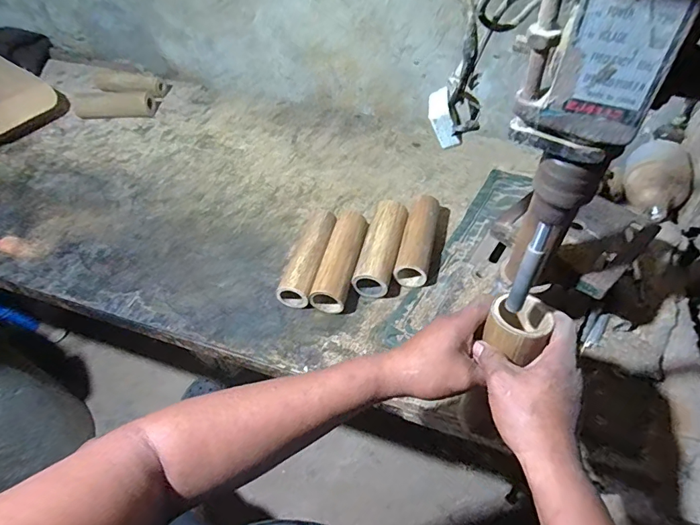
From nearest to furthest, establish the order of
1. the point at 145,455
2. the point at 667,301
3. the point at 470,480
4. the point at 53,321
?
1. the point at 145,455
2. the point at 667,301
3. the point at 470,480
4. the point at 53,321

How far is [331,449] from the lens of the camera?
1.04m

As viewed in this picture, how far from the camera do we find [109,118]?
3.466 feet

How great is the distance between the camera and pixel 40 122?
1029 millimetres

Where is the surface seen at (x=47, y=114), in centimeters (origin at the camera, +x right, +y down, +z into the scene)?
(-71.6, -35.0, 102.4)

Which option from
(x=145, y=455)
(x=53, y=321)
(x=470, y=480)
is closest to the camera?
(x=145, y=455)

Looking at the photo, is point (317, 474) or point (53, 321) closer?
point (317, 474)

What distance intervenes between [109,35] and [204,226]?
736 millimetres

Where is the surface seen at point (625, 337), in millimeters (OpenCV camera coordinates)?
(378, 103, 615)

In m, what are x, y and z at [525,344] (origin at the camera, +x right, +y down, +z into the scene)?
(0.160, 0.075, 0.406)

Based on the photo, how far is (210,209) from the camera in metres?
0.84

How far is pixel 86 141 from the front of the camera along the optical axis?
1003 millimetres

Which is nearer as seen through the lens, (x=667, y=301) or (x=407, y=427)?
(x=667, y=301)

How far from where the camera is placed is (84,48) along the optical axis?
126.9 centimetres

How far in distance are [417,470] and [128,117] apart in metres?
1.08

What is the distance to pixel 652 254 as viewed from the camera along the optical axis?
0.71m

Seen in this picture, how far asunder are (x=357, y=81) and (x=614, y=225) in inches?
25.96

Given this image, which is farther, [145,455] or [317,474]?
[317,474]

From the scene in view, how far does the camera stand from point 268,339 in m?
0.66

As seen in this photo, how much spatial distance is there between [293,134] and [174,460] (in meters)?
0.80

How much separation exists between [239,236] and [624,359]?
0.63 m

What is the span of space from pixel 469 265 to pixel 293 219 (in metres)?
0.33

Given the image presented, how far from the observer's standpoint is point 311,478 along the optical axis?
1.01 metres
